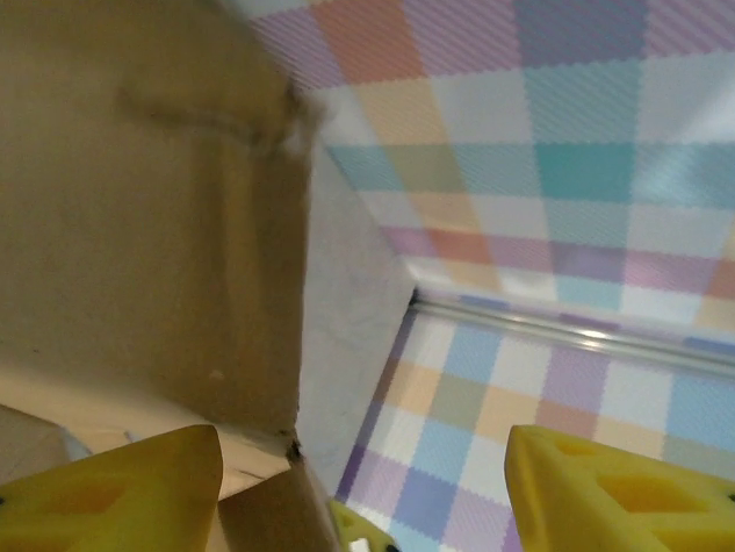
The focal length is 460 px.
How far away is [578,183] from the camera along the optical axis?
0.473m

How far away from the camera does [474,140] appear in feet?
1.559

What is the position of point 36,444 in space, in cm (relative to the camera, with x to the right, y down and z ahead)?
(-23.0, 11.7, 30.9)

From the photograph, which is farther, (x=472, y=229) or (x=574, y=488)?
(x=472, y=229)

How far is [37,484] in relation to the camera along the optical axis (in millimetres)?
66

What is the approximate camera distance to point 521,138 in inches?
17.70

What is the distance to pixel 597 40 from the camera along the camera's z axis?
13.22 inches

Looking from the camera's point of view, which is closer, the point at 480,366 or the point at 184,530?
the point at 184,530

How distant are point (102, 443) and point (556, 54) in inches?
18.30

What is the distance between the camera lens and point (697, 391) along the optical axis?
67.7cm

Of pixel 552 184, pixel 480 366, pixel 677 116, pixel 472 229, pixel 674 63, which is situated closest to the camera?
pixel 674 63

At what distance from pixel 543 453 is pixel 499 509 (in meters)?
0.729

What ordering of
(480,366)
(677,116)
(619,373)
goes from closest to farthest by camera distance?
(677,116)
(619,373)
(480,366)

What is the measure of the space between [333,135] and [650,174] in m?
0.340

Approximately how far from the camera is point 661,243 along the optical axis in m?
0.509

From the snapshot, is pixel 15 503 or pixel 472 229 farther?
pixel 472 229

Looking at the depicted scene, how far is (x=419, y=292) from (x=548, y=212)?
0.392 metres

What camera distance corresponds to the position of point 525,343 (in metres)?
0.812

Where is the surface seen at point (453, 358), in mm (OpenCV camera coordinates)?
(160, 153, 851)

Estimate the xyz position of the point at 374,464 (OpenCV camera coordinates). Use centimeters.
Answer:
(1.2, 33.6, 81.1)

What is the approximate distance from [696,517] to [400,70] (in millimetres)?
434

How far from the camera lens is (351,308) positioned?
687 mm

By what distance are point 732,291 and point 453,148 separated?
1.213ft
